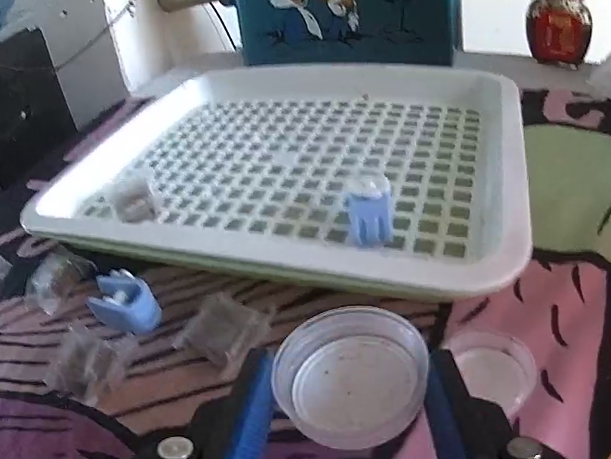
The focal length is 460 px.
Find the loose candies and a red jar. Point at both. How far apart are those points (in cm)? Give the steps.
Loose candies: at (224, 327), depth ≈ 19.6 cm
Red jar: at (558, 21), depth ≈ 44.7 cm
Offset in the image plane ≈ 40.8 cm
Depth offset = 44.7 − 19.6 = 25.1 cm
Straight-line distance = √(offset in the image plane² + depth offset²) = √(40.8² + 25.1²) = 47.9 cm
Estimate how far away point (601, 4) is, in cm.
111.9
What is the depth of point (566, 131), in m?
0.340
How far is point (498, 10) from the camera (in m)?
1.366
